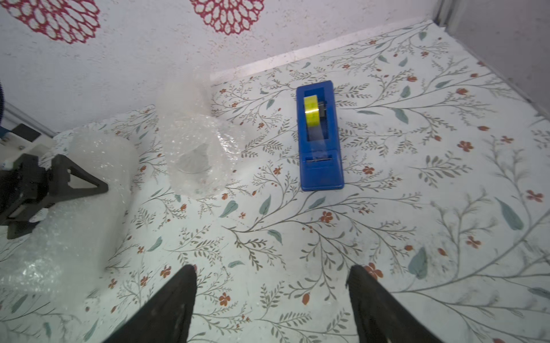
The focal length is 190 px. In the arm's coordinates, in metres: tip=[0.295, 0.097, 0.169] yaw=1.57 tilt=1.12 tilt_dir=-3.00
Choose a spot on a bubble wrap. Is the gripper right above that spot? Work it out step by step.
Bubble wrap: pixel (56, 266)
Where the gripper would land: (315, 302)
Error right in the image ≈ -0.340 m
Error up in the image ≈ 0.039 m
Image right, in the arm's axes = (cos(yaw), sin(yaw)) = (cos(1.57), sin(1.57)) = (0.001, 1.000)
Image up, in the arm's axes = (-sin(yaw), cos(yaw)) = (-1.000, 0.001)
Move = error right · image right + error up · image up = -0.340 · (0.001, 1.000) + 0.039 · (-1.000, 0.001) = (-0.039, -0.340) m
Goal = tip + move = (0.295, 0.097) + (-0.039, -0.340) = (0.256, -0.243) m
Length of the move = √((-0.039)² + (-0.340)²) = 0.342 m
Lined up (within 0.02 m)? 0.342 ≥ 0.02, so no
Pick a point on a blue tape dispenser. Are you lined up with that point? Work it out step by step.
Blue tape dispenser: pixel (321, 173)
Where the gripper would land: (315, 302)
Error right in the image ≈ 0.031 m
Error up in the image ≈ 0.129 m
Image right, in the arm's axes = (cos(yaw), sin(yaw)) = (cos(1.57), sin(1.57)) = (0.001, 1.000)
Image up, in the arm's axes = (-sin(yaw), cos(yaw)) = (-1.000, 0.001)
Move = error right · image right + error up · image up = 0.031 · (0.001, 1.000) + 0.129 · (-1.000, 0.001) = (-0.129, 0.031) m
Goal = tip + move = (0.295, 0.097) + (-0.129, 0.031) = (0.166, 0.128) m
Length of the move = √((-0.129)² + 0.031²) = 0.133 m
Lined up (within 0.02 m)? 0.133 ≥ 0.02, so no
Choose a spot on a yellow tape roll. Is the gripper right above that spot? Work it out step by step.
Yellow tape roll: pixel (310, 100)
Where the gripper would land: (315, 302)
Error right in the image ≈ 0.032 m, ignoring height (the point only appears left of the landing spot because of the viewpoint)
Error up in the image ≈ 0.218 m
Image right, in the arm's axes = (cos(yaw), sin(yaw)) = (cos(1.57), sin(1.57)) = (0.001, 1.000)
Image up, in the arm's axes = (-sin(yaw), cos(yaw)) = (-1.000, 0.001)
Move = error right · image right + error up · image up = 0.032 · (0.001, 1.000) + 0.218 · (-1.000, 0.001) = (-0.218, 0.032) m
Goal = tip + move = (0.295, 0.097) + (-0.218, 0.032) = (0.077, 0.129) m
Length of the move = √((-0.218)² + 0.032²) = 0.220 m
Lined up (within 0.02 m)? 0.220 ≥ 0.02, so no
